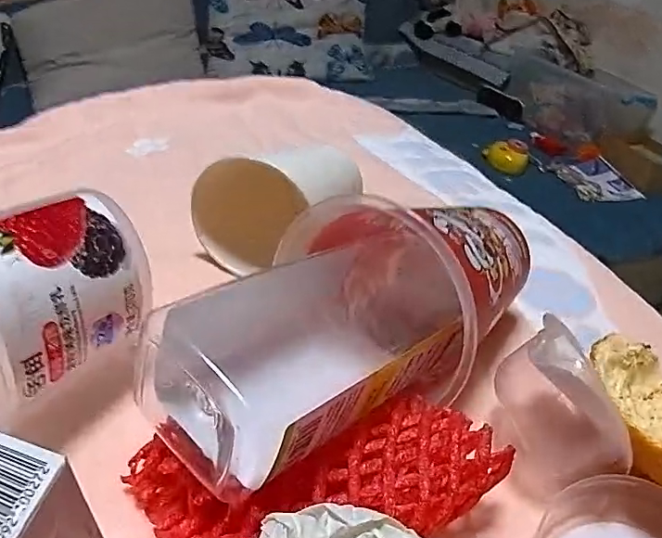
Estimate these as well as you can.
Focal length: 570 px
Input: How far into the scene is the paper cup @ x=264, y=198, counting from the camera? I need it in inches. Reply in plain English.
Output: The camera is 11.0 inches from the paper cup @ x=264, y=198.
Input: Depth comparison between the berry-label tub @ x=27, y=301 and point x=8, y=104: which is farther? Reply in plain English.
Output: Point x=8, y=104 is the more distant one.
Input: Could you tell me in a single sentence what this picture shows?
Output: Empty cups, tubs and other packaging lie scattered on a table with a pink cloth, with a blue seating area behind it.
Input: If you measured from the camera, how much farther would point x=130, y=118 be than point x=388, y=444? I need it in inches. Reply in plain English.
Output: My estimate is 12.9 inches.
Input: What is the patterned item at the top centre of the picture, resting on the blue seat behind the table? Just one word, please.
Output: Cushion
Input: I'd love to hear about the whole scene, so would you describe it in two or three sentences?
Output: A table covered with a pink cloth is littered with used packaging, including a clear container on its side, a white cup, a tub with berries printed on it and a red foam net. A box with a barcode sits in the lower left corner, and a piece of yellowish food is at the right edge. Behind the table is a blue seating area with cushions, a clear plastic bin and some small colourful items.
